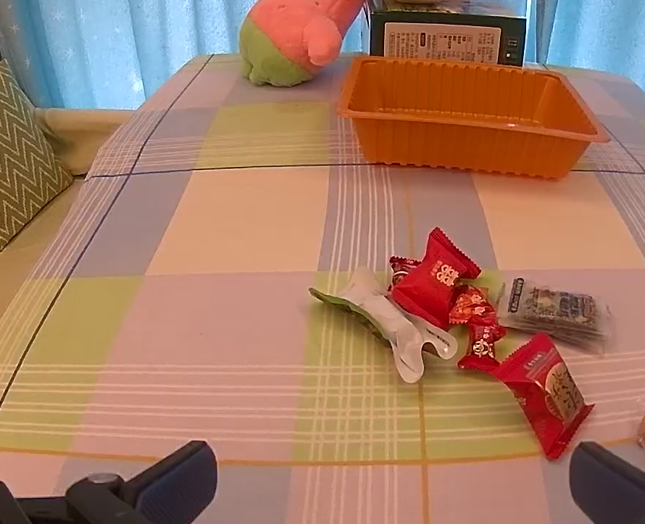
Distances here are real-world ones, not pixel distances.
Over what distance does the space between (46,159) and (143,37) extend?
1.196ft

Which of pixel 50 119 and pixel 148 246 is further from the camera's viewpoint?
pixel 50 119

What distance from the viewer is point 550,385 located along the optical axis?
0.282 m

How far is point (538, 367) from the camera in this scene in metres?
0.290

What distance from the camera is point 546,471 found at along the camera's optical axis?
278 mm

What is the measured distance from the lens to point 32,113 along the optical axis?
1.148 meters

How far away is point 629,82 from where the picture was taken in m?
0.804

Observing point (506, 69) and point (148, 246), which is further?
point (506, 69)

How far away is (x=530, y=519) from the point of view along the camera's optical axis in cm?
25.5

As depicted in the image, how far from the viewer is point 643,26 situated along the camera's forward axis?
809mm

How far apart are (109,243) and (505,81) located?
19.52 inches

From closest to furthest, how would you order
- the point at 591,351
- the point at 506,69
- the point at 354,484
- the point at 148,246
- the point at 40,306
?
the point at 354,484
the point at 591,351
the point at 40,306
the point at 148,246
the point at 506,69

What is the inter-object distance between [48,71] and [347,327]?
136.1cm

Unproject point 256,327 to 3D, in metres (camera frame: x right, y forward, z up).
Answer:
(-0.047, 0.385, -0.046)

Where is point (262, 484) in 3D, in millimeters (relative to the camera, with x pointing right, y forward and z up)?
(-36, 287, -124)

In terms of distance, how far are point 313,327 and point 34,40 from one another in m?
1.363

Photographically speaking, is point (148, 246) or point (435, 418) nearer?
point (435, 418)

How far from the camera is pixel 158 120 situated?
680mm

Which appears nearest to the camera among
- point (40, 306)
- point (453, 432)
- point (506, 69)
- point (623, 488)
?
point (623, 488)

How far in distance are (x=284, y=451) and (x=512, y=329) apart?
0.604 feet

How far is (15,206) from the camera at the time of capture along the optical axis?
1.084m

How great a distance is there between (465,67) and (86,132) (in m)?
0.948

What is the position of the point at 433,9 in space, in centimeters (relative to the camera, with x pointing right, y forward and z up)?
(13.2, 63.3, 32.7)
